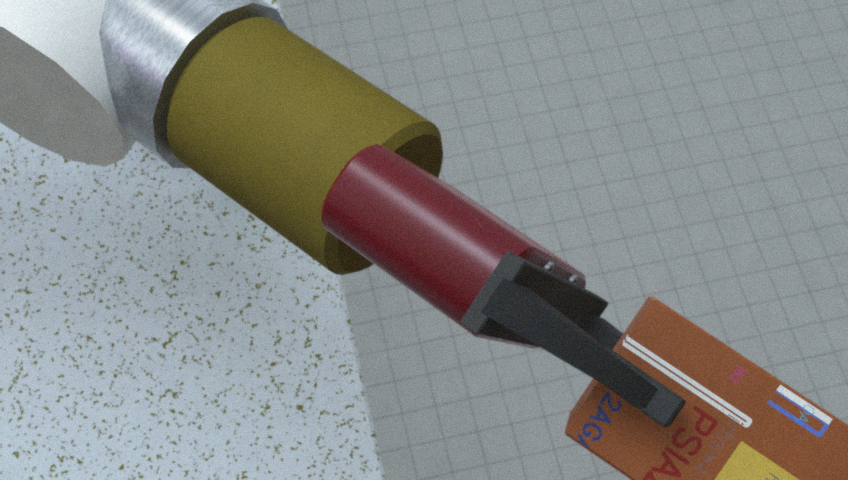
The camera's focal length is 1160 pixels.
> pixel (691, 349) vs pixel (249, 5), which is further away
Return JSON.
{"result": "pixel (249, 5)"}
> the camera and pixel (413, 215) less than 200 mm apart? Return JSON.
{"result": false}
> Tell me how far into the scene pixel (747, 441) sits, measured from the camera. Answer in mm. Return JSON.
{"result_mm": 299}
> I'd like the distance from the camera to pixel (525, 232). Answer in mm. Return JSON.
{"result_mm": 1605}
